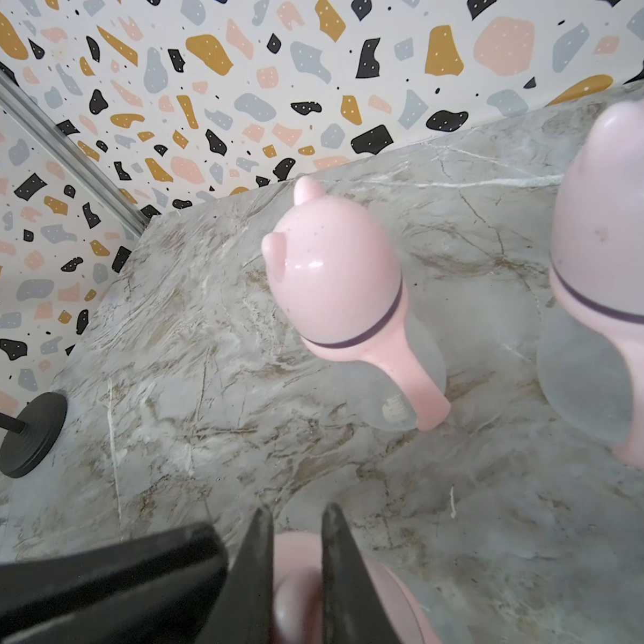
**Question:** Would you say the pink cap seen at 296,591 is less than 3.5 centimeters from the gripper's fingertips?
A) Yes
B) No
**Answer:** A) Yes

